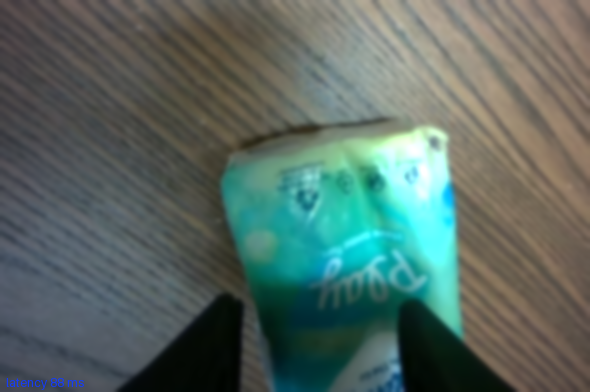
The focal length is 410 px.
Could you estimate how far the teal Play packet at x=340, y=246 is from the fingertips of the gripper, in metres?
Approx. 0.018 m
